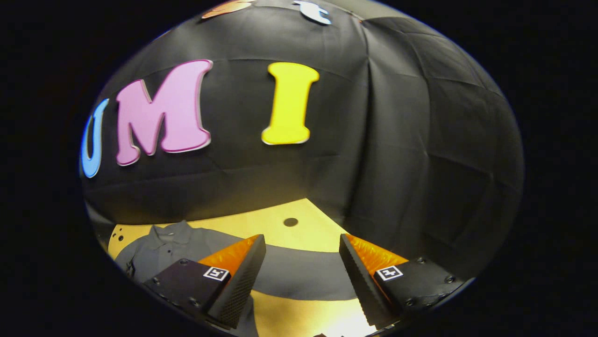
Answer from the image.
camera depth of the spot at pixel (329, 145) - 615 mm
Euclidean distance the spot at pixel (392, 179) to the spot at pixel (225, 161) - 633 mm
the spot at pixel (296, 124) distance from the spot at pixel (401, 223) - 632 mm
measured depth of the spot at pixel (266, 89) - 390 mm
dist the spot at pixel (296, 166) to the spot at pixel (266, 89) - 341 mm
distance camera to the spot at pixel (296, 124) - 496 mm
